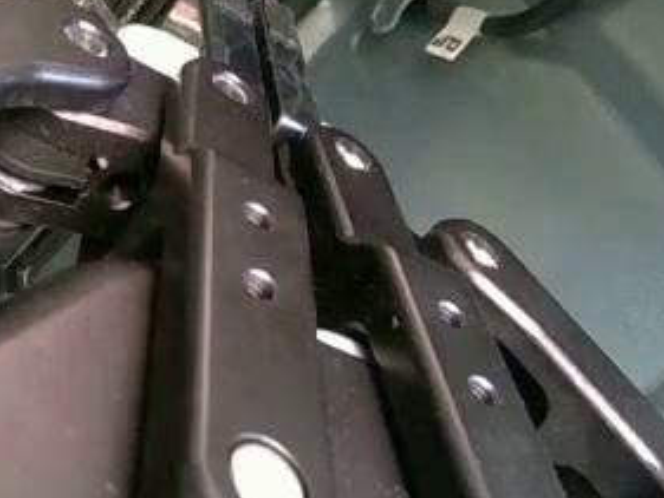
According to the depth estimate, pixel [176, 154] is 11 centimeters from the camera.
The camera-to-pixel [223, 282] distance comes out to 8 centimeters.
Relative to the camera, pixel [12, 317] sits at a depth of 8 centimeters.
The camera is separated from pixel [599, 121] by 17 centimeters.
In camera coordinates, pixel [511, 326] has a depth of 12 centimeters.
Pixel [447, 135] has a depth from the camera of 20 centimeters.
